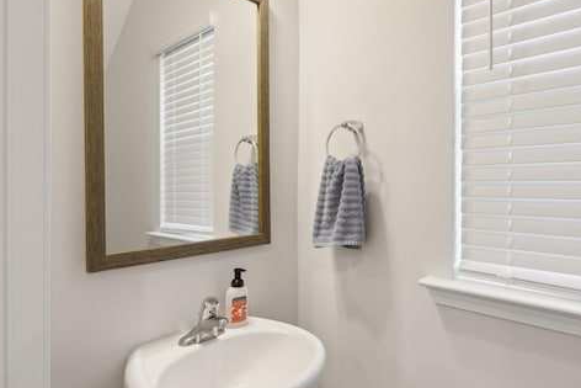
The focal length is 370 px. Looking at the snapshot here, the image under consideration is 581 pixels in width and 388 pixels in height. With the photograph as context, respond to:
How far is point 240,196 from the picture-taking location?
1349mm

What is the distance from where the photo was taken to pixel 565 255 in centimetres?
93

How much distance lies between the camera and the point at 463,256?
110 centimetres

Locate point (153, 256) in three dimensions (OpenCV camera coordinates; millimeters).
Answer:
(-393, 179, 1084)

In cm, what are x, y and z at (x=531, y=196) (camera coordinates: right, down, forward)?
(63, 1, 97)

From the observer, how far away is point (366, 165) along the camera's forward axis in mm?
1291

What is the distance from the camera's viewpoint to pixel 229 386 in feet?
3.79

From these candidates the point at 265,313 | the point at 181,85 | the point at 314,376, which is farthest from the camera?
the point at 265,313

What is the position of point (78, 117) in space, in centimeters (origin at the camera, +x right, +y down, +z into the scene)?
(-54, -19, 96)

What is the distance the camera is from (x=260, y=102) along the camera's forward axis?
54.0 inches

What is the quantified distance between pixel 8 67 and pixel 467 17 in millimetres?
1117

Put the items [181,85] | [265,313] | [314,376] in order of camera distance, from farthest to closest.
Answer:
[265,313]
[181,85]
[314,376]

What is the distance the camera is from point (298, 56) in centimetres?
151

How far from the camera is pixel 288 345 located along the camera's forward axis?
1.19m

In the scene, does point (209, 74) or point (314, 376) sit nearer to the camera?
point (314, 376)

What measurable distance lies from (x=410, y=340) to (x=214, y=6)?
1.26 m

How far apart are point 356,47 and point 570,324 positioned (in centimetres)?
103

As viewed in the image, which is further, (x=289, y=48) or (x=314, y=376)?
(x=289, y=48)

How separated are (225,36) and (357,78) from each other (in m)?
0.48

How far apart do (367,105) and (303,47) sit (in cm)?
41

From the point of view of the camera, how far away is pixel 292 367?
116 centimetres

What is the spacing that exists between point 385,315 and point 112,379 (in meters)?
0.84
